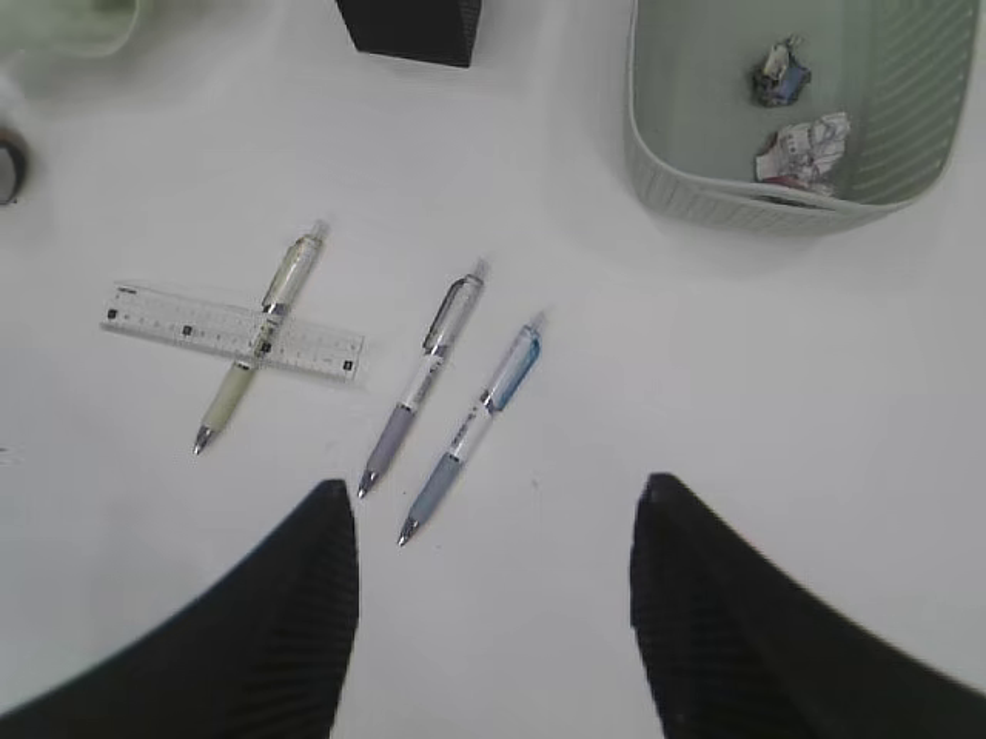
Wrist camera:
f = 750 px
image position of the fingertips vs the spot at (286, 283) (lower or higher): lower
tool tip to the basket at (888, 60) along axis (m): 0.35
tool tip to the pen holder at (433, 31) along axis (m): 0.37
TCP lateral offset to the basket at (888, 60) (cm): right by 23
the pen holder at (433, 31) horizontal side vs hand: left
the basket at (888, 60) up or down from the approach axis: up
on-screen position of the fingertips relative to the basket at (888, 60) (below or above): below
